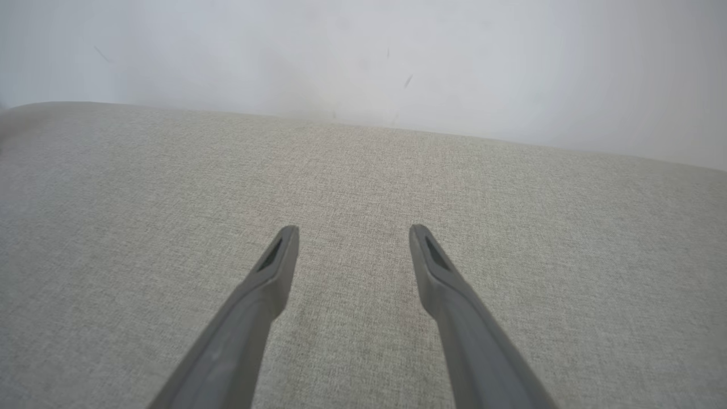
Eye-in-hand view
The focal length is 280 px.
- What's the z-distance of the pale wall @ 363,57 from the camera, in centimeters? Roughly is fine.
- 39 centimetres
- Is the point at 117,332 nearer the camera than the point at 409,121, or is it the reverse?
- the point at 117,332
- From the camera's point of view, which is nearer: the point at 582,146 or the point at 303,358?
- the point at 303,358
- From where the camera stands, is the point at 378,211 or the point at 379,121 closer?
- the point at 378,211
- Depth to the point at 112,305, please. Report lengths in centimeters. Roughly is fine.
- 14 centimetres
